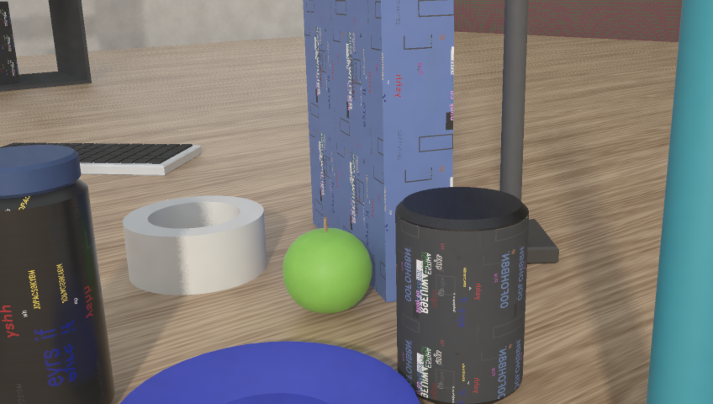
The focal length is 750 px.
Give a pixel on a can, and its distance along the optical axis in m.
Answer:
(461, 293), 0.394 m

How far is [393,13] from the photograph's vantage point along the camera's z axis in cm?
50.1

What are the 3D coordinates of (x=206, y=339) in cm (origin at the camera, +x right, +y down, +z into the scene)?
(-10.2, 9.3, 50.7)

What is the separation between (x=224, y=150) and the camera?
3.623 ft

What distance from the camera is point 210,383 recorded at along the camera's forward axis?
42.9cm

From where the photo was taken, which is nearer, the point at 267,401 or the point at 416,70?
the point at 267,401

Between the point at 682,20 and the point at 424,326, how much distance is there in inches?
8.21

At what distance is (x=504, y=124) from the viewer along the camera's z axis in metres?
0.63

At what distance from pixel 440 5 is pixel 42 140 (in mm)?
905

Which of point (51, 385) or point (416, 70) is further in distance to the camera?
point (416, 70)

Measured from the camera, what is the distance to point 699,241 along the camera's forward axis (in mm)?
277

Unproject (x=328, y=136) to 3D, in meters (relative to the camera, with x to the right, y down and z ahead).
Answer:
(-0.025, -0.057, 0.658)

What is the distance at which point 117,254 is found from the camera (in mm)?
677

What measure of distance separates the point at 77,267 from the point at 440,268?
0.618 ft

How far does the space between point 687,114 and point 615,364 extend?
9.20 inches

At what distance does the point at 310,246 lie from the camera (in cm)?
52.0

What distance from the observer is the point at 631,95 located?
1509 mm
